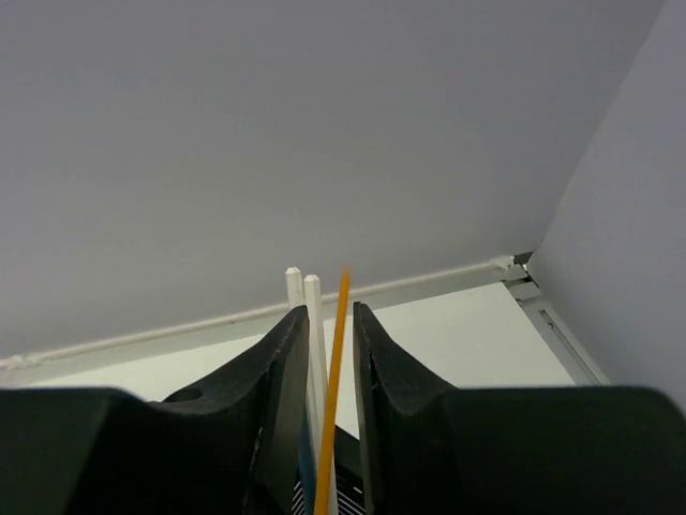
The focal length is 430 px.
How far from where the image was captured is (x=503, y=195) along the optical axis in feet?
1.417

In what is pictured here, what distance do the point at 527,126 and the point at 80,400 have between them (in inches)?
16.04

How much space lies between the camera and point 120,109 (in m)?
0.270

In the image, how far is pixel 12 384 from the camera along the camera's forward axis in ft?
1.224

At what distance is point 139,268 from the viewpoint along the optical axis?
0.372 meters

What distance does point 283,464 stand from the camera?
0.106 m

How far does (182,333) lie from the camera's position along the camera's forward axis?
1.391 feet

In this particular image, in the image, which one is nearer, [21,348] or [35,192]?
[35,192]

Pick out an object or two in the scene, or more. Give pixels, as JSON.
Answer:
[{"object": "thin orange stick", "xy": [338, 366]}]

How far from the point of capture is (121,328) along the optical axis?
0.416 meters

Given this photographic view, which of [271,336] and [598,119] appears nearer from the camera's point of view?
[271,336]

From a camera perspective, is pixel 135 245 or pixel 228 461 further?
pixel 135 245

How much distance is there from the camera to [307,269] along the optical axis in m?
0.433

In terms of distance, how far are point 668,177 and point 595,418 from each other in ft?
1.298

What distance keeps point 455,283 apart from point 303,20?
319mm

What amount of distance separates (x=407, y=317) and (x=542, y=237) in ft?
0.652

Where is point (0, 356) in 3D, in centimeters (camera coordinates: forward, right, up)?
(39.7, -32.7, -9.1)

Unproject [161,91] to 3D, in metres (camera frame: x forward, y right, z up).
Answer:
(0.269, -0.118, 0.108)
